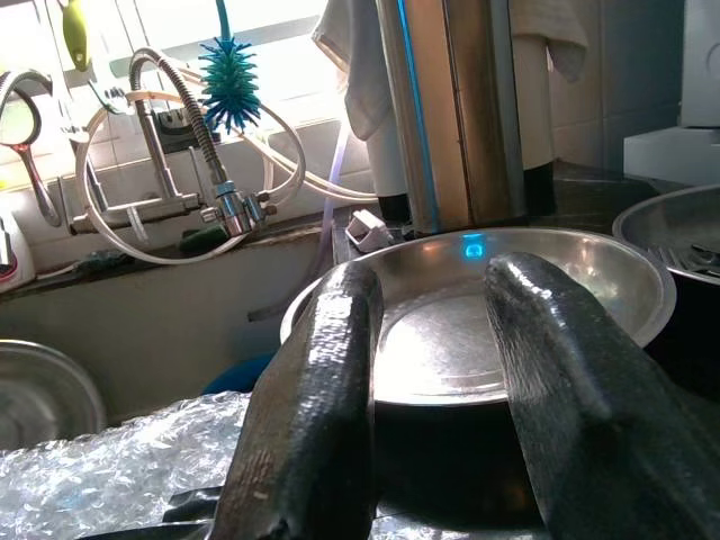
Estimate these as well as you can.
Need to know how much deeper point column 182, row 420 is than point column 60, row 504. around 3.2 cm
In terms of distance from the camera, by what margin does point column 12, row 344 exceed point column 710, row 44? around 14.3 cm
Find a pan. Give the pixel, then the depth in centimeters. column 473, row 311, 26.5 cm
